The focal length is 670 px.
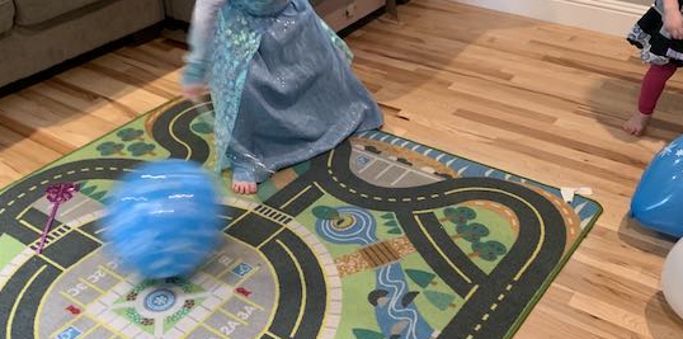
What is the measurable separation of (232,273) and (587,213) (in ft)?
3.41

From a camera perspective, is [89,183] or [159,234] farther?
[89,183]

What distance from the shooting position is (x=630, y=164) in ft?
7.31

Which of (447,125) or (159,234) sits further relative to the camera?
(447,125)

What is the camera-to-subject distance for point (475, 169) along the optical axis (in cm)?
217

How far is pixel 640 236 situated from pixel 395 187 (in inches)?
28.0

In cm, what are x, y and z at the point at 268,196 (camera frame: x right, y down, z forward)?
(-22, 8, 204)

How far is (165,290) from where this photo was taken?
169 centimetres

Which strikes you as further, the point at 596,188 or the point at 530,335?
the point at 596,188

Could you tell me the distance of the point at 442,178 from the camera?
213 cm

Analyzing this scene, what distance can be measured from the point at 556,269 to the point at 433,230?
344 millimetres

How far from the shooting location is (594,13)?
316 cm

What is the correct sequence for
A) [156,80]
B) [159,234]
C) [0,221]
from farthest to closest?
[156,80], [0,221], [159,234]

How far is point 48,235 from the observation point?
185 cm

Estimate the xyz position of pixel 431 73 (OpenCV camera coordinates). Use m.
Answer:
(0.37, -0.40, 2.81)

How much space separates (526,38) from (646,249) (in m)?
1.51

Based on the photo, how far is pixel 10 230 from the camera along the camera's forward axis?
1.87 metres

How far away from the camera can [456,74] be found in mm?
2803

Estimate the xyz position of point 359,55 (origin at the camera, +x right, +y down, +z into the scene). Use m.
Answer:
(0.08, -0.50, 2.94)

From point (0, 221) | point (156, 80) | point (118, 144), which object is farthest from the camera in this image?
point (156, 80)

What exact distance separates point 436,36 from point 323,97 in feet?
3.50

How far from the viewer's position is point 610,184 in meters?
2.12

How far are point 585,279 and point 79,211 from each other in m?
1.43
